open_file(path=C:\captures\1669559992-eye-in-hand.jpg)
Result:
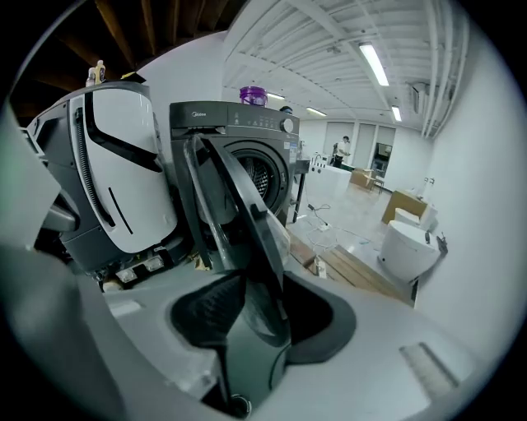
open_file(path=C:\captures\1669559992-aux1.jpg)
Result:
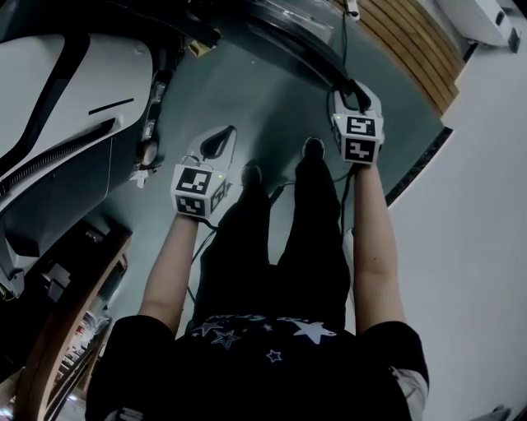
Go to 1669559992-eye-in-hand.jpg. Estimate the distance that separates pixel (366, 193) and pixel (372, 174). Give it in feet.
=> About 3.2 feet.
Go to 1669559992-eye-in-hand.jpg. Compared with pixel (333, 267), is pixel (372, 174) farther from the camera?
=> Yes.
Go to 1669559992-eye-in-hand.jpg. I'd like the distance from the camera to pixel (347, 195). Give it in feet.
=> About 9.1 feet.
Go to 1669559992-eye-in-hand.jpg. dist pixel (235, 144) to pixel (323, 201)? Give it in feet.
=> About 8.0 feet.
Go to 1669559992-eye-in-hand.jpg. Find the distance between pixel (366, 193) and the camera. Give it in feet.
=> About 10.1 feet.
